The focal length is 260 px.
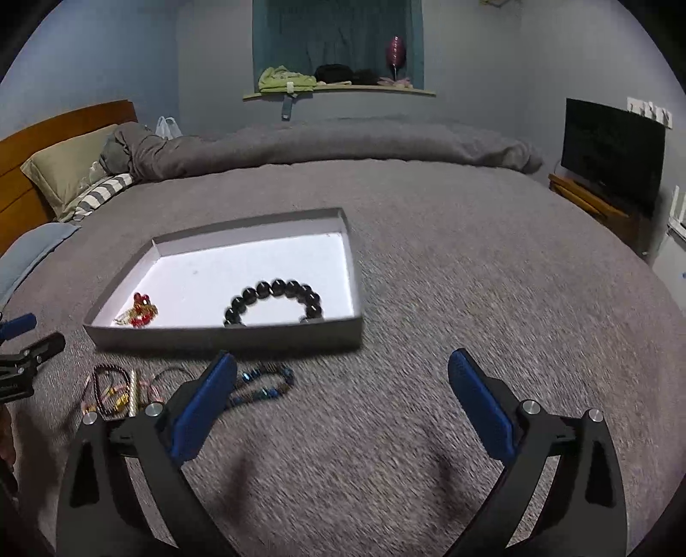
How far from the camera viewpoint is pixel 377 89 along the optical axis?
1.712 meters

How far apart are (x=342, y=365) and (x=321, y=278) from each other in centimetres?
10.7

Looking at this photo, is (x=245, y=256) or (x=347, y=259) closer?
(x=347, y=259)

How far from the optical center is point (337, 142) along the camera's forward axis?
0.704 m

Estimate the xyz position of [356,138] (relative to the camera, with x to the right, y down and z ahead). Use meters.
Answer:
(0.047, -0.425, 0.700)

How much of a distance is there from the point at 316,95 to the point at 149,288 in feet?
6.931

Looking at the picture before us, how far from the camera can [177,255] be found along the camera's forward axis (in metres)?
0.330

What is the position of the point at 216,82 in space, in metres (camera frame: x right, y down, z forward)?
(-1.055, -1.691, 1.579)

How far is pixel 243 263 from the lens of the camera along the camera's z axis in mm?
296

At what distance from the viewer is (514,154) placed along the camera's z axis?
0.665 metres

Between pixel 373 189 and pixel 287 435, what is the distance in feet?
1.518

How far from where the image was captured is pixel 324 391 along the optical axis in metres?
0.162

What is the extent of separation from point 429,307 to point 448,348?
0.158ft

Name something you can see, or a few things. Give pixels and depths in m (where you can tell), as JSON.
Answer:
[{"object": "brown headboard", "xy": [52, 124]}, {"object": "fuzzy grey blanket", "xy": [343, 142], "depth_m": 0.703}, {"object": "pink glass", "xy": [397, 52]}]

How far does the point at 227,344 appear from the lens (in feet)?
0.596

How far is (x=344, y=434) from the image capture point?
135 millimetres

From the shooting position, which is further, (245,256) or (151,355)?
(245,256)

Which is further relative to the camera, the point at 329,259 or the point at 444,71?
the point at 444,71
